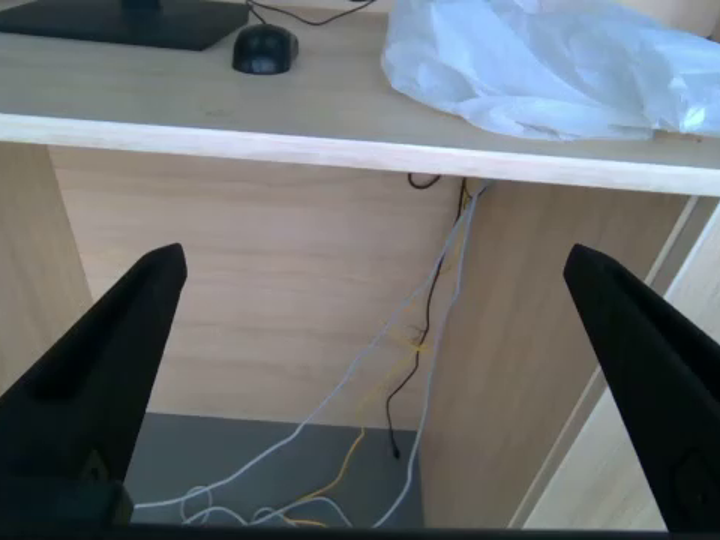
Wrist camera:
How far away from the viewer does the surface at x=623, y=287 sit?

11.4 centimeters

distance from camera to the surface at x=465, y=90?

35.1 centimeters

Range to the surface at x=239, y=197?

85.6 centimeters

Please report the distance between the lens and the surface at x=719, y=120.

28.5 centimeters

